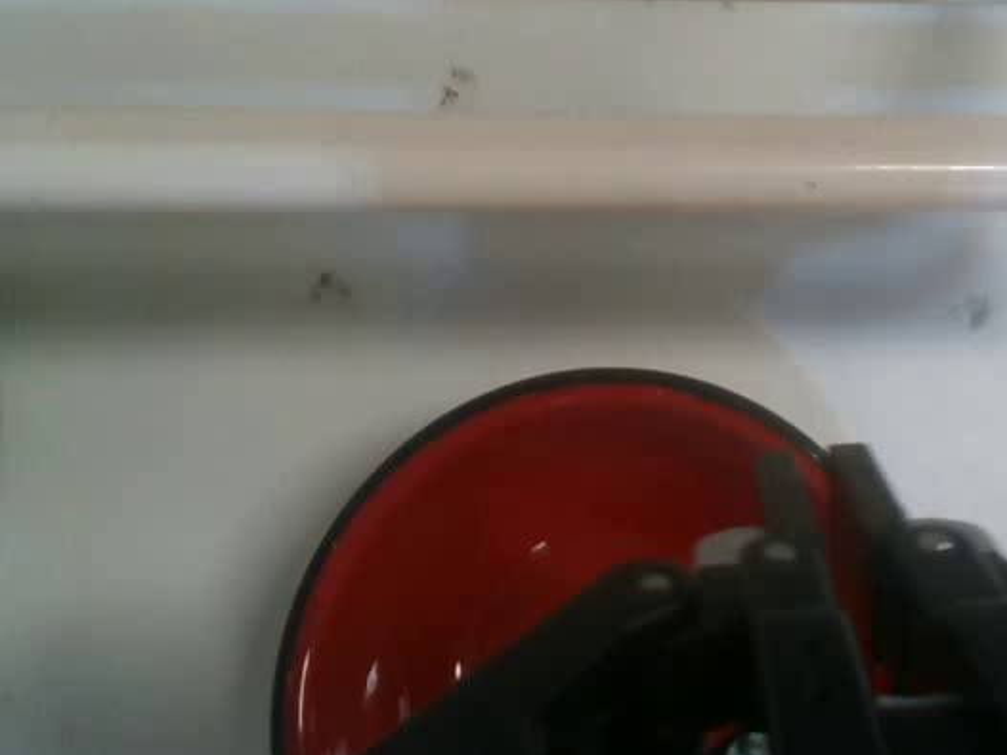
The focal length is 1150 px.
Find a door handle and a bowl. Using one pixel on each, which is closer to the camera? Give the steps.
Door handle: pixel (612, 163), depth ≈ 22.5 cm
Bowl: pixel (534, 568), depth ≈ 31.6 cm
Comparison: 22.5 < 31.6
Closer to the camera: door handle
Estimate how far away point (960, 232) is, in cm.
36.6
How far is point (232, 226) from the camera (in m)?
0.344
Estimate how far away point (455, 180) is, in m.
0.221
